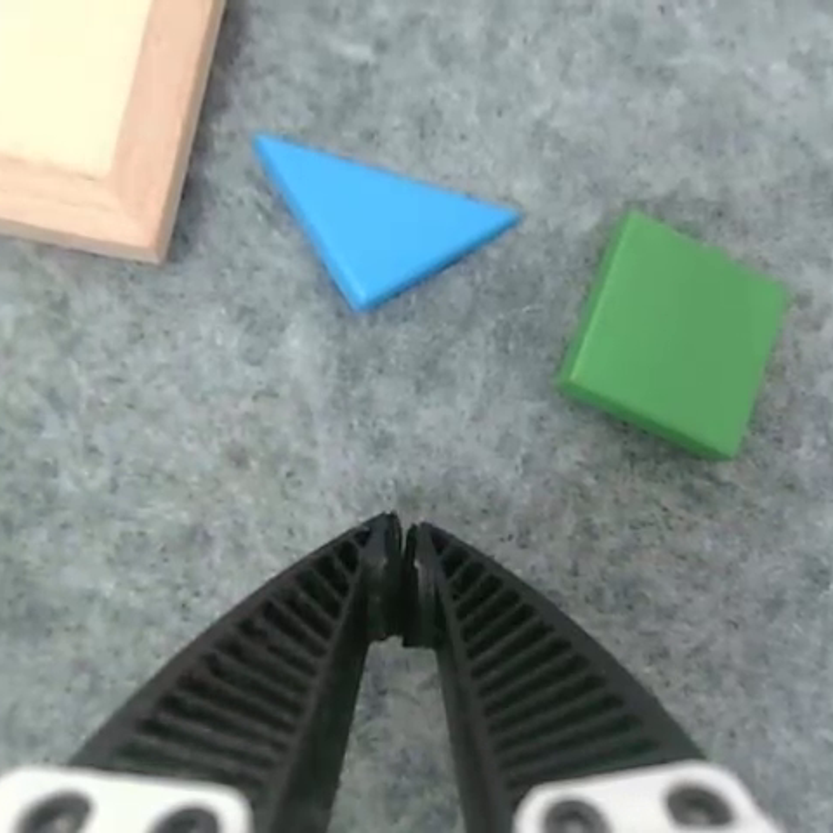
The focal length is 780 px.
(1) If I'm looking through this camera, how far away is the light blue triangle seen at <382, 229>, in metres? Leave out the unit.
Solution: 0.137
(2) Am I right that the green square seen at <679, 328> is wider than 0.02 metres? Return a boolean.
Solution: True
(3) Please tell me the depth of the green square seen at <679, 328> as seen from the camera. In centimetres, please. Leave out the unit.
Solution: 14.5
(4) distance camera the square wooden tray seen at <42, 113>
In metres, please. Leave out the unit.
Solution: 0.133
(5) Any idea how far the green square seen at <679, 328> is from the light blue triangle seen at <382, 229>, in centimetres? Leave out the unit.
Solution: 5.7
